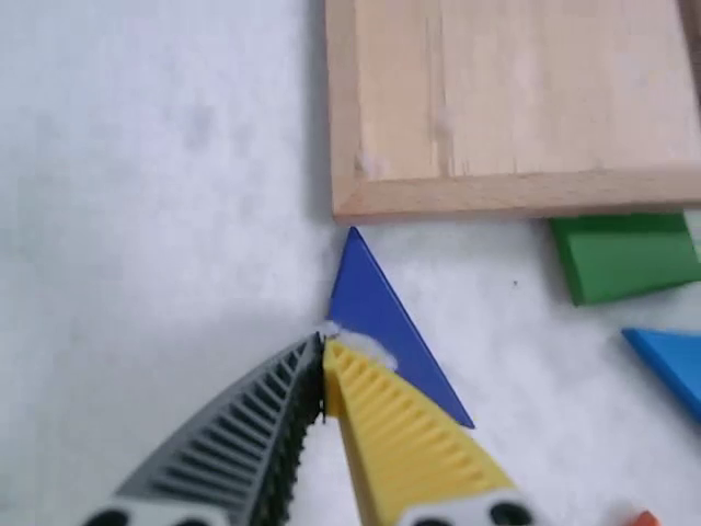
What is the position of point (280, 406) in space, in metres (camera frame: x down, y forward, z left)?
(0.029, 0.101, 0.014)

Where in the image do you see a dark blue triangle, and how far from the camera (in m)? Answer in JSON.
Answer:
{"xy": [383, 318], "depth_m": 0.146}

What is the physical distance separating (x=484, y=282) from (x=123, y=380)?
11.7 centimetres

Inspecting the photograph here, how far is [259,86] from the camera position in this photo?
170 millimetres

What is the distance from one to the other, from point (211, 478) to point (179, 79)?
142 mm

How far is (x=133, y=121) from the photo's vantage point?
17.5 centimetres

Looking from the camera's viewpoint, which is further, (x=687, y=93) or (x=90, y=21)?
(x=90, y=21)

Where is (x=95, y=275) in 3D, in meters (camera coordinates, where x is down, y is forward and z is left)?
(0.003, 0.166, 0.085)

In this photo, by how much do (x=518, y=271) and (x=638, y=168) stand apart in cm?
4.6

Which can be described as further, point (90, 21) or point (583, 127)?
point (90, 21)

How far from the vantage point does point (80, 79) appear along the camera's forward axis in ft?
0.593

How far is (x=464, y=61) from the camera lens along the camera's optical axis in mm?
161

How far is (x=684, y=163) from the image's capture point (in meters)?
0.147

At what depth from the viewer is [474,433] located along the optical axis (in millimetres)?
141

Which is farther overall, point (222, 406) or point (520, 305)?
point (520, 305)

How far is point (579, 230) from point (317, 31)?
109mm

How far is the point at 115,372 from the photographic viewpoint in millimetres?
159

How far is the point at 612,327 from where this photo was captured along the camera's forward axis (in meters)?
0.141
